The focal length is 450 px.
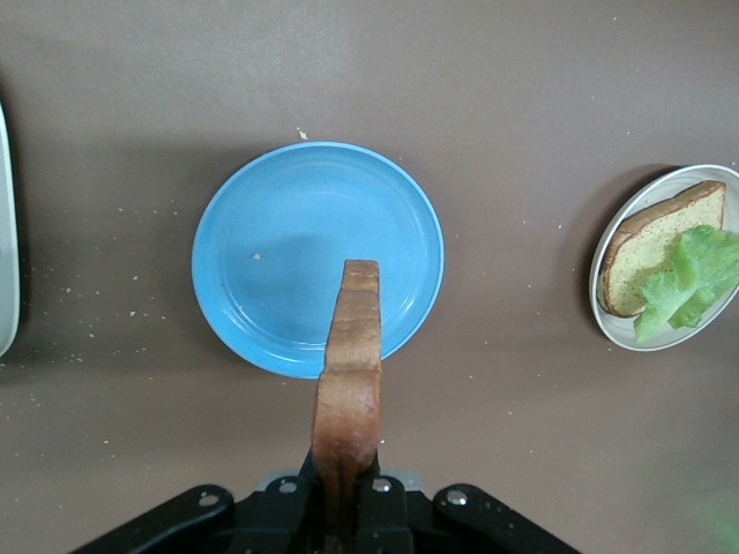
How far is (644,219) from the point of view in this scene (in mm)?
417

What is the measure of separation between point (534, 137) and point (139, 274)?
13.46 inches

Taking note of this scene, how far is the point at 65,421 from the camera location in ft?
1.22

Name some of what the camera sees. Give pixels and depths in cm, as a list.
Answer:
- beige plate (610, 329): 46.4 cm

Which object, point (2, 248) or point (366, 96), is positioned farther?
point (366, 96)

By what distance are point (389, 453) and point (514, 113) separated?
352 millimetres

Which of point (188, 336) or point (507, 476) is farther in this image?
point (507, 476)

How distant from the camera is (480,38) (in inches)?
13.42

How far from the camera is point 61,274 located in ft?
1.08

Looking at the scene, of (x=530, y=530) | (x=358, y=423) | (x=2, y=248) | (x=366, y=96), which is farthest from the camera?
(x=366, y=96)

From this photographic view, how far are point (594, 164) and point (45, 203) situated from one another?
445 millimetres

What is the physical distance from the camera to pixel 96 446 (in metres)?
0.39

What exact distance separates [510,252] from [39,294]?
390 millimetres

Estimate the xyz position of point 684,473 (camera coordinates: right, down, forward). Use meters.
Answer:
(0.436, 0.269, 0.622)

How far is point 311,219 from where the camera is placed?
0.35 m

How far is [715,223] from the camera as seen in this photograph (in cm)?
44.1

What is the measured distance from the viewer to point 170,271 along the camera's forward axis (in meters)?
0.35

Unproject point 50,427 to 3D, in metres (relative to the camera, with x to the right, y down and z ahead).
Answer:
(-0.270, 0.121, 0.370)
